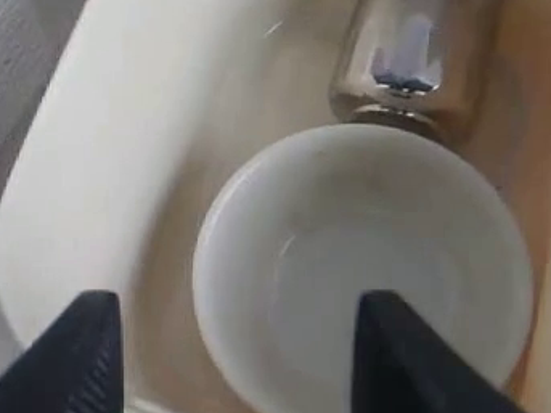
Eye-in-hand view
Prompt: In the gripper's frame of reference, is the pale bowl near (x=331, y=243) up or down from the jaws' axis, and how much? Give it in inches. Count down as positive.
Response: 4

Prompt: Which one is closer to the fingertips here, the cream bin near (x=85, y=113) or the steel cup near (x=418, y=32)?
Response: cream bin

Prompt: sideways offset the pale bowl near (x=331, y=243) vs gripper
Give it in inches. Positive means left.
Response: -2

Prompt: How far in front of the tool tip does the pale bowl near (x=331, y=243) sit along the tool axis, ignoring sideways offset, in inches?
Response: 8

